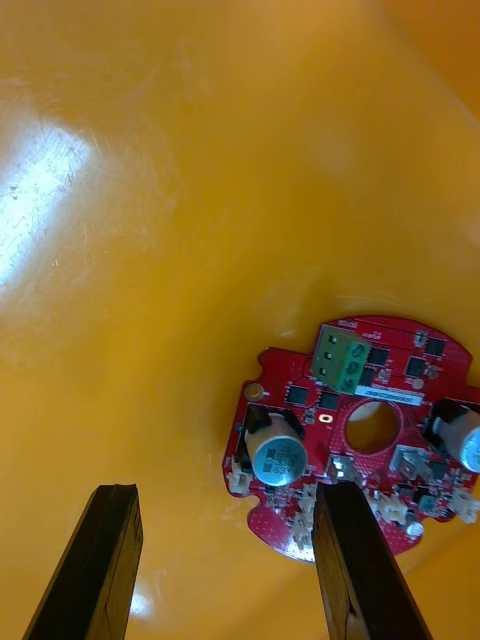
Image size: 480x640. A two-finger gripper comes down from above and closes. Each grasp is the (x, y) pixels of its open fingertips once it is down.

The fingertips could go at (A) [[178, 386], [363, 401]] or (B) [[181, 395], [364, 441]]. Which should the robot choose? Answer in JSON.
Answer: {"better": "B", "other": "slips"}

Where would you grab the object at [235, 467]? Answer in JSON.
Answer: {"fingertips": [[216, 406], [309, 475]]}

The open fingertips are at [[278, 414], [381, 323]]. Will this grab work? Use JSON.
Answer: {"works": false, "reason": "blocked"}

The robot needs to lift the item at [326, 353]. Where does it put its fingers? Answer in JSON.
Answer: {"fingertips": [[284, 343], [381, 366]]}

